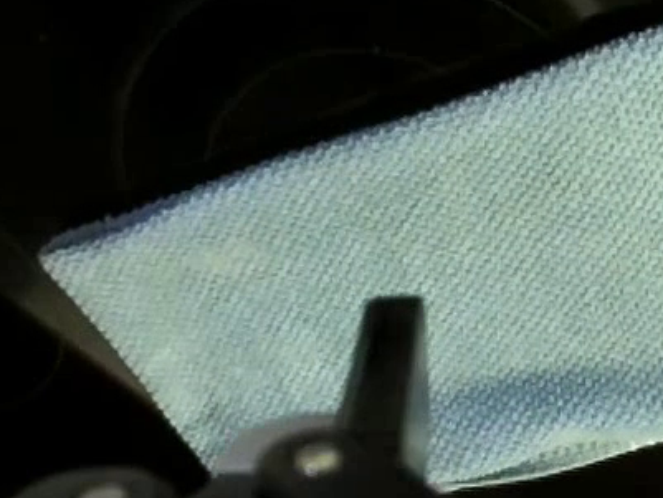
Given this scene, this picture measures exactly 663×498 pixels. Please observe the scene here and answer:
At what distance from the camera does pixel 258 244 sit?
1.774 ft

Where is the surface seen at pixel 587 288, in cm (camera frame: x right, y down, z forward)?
(11.2, 1.7, 51.8)

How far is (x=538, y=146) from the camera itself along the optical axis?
0.478m

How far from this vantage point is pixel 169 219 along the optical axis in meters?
0.543

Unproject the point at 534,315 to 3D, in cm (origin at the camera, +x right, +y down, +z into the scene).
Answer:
(9.1, 3.0, 53.3)

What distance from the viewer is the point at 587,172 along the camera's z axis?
0.482 meters

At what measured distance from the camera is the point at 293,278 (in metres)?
0.550

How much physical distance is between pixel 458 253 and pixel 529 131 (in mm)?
72

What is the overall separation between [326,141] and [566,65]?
0.112 metres

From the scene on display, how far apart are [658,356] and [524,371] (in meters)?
0.062

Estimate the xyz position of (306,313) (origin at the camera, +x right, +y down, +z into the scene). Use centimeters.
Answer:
(-1.0, 2.9, 56.1)

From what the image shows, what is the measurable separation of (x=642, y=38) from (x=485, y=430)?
0.208m

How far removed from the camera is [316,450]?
0.391ft

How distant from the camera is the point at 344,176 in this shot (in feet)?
1.669

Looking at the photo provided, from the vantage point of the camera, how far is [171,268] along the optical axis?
1.823 ft

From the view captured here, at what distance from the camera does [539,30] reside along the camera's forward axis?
474 mm
